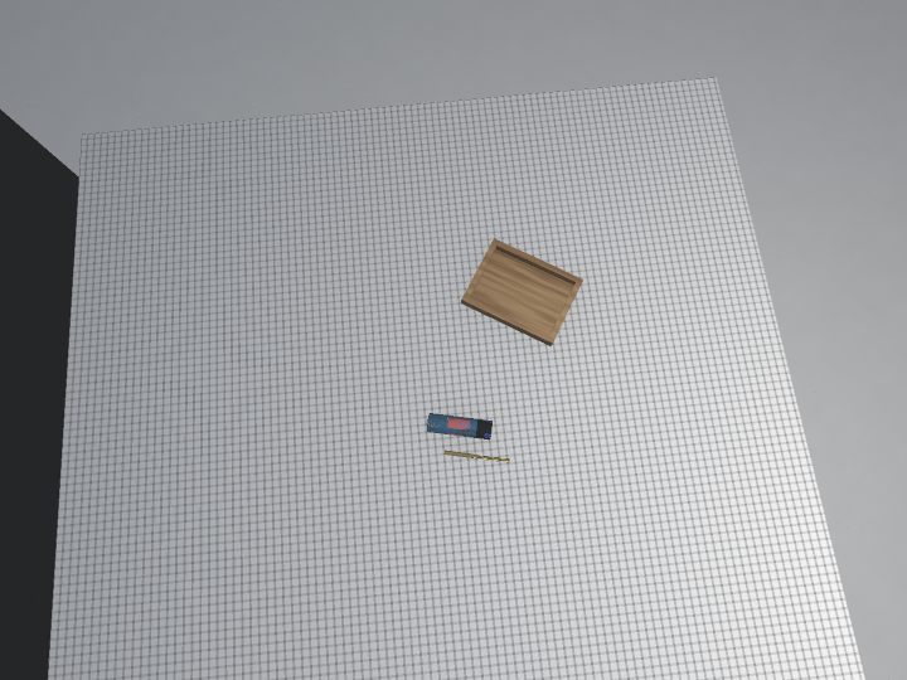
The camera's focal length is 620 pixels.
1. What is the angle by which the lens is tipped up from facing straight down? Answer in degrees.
15°
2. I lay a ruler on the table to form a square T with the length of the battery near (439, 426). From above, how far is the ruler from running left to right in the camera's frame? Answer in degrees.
82°
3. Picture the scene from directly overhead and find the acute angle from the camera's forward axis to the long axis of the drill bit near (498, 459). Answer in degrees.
82°
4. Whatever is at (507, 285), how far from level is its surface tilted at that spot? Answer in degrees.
0°
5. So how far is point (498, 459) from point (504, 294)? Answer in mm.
191 mm
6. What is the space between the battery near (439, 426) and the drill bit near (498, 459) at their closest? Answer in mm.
18 mm
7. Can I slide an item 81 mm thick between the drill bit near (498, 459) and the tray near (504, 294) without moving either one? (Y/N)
Y
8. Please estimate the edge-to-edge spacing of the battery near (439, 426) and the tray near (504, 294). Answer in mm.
109 mm
